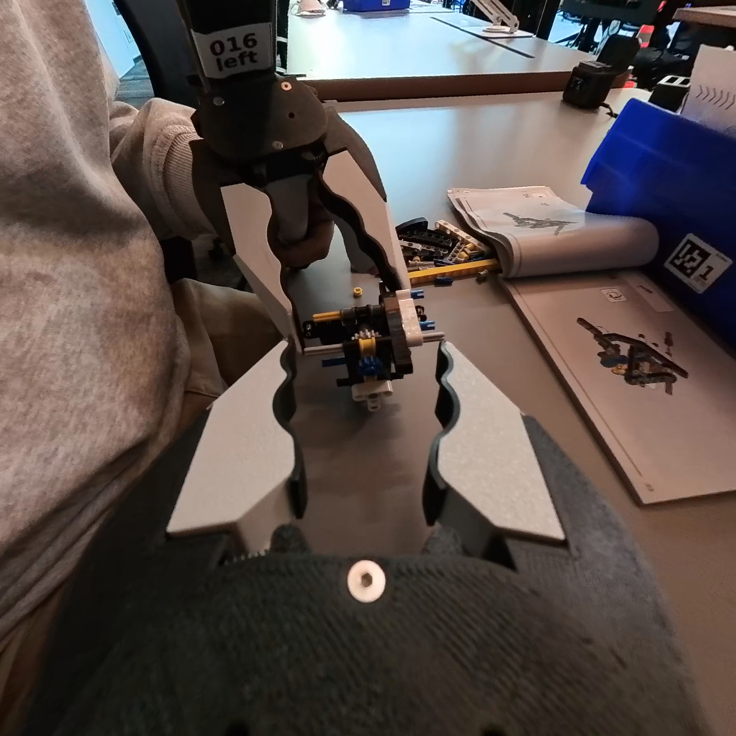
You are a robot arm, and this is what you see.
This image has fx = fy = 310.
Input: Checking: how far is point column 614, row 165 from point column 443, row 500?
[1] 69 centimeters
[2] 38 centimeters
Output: 2
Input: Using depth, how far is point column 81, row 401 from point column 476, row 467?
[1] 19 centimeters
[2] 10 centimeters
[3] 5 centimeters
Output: 1
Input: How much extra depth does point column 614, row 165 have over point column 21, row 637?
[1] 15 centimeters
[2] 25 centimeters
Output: 1
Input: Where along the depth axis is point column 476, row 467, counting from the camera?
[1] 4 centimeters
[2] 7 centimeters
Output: 2
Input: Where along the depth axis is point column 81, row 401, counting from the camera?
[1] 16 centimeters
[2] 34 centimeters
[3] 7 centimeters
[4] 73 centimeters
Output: 1
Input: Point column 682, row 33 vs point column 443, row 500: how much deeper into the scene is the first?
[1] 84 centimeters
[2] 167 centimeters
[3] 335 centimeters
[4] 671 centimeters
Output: 2
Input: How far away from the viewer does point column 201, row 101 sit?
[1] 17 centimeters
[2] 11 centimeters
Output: 1
